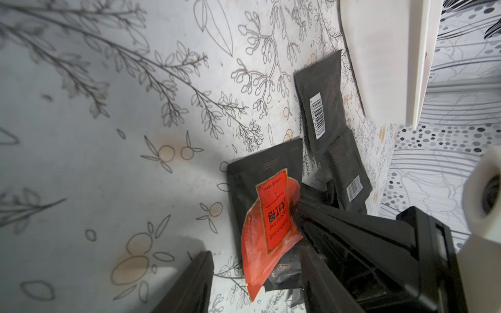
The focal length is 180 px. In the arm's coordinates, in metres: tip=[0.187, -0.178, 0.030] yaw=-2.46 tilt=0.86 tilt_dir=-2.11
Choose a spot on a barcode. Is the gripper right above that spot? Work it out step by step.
Barcode: at (315, 100)
Where the gripper would land: (229, 240)
Gap right in the picture: about 0.091 m
Gap up in the picture: about 0.082 m
Picture right, in the arm's axes = (cos(yaw), sin(yaw)) = (cos(-2.46), sin(-2.46)) = (-0.777, -0.630)
Picture up, in the arm's axes = (-sin(yaw), cos(yaw)) = (0.630, -0.777)
Move = gap right * picture right + gap up * picture up = 0.091 * (-0.777, -0.630) + 0.082 * (0.630, -0.777) = (-0.019, -0.121) m
Target = tip + move = (0.187, -0.178) + (-0.019, -0.121) = (0.168, -0.299) m
Length of the move = sqrt((-0.019)^2 + (-0.121)^2) = 0.122 m
Lined up (within 0.02 m)? 0.122 >= 0.02, so no
